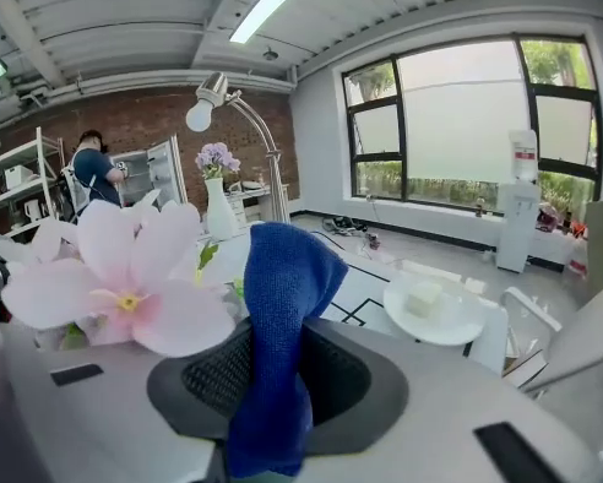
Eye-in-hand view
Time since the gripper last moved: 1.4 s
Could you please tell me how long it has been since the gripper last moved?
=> It has been 1.4 s since the gripper last moved.
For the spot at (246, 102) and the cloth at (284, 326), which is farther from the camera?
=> My answer is the spot at (246, 102).
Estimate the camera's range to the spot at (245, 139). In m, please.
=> Roughly 2.8 metres from the viewpoint.
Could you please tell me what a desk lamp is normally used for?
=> Lighting up a work area
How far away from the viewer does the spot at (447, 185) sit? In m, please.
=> Maybe 2.1 metres.
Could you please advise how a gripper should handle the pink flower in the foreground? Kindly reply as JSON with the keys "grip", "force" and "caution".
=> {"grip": "hold it by the stem rather than the petals", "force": "very light", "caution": "avoid crushing or tearing the delicate petals"}
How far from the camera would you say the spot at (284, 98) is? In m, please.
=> Around 3.1 metres.
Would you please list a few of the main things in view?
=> Flowers, cloth, lamp, vase, plate, person, shelves, windows
